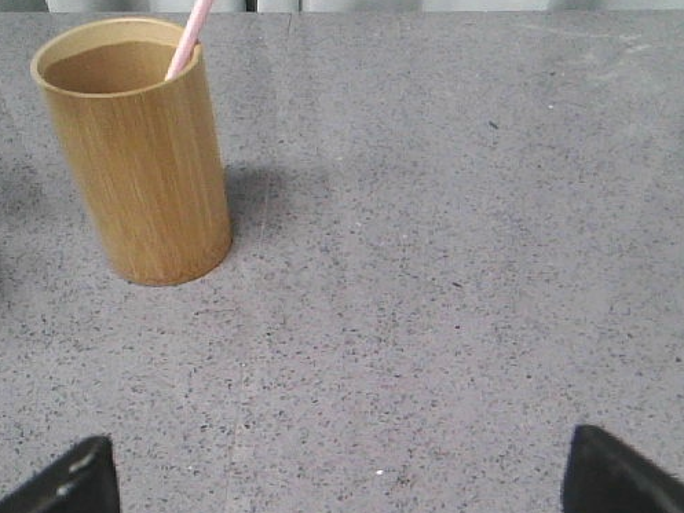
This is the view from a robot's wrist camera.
[request] How far should you strafe to line up with the bamboo cup at (x=134, y=129), in millimetres? Use signs: + is right.
[reply] -103
[request] Tell me whether the jaws would still fall short of the bamboo cup at (x=134, y=129) once pushed 100 mm along their axis.
[reply] yes
[request] In the wrist-mounted camera's picture, how far above or below the tool's aim does the bamboo cup at (x=134, y=129) appear, in millimetres? Positive means down.
[reply] -31
